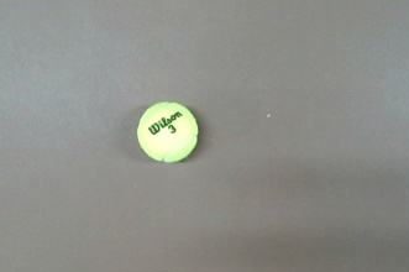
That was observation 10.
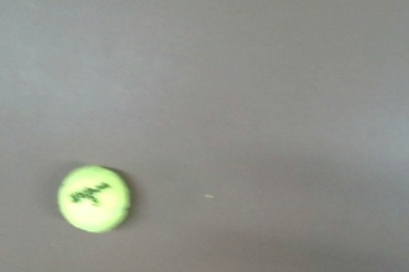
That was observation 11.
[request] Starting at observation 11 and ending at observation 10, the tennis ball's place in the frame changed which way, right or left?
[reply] right
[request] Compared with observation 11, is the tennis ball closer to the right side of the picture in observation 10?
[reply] yes
